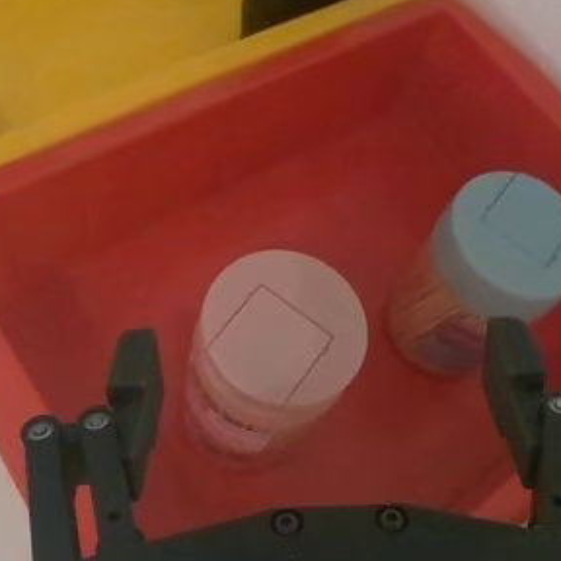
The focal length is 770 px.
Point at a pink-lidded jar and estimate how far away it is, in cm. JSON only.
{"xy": [273, 332], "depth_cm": 21.9}
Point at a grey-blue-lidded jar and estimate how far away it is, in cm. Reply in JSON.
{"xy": [507, 234], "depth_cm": 25.2}
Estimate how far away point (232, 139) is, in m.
0.30
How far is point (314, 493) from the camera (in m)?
0.28
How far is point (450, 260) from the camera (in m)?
0.25
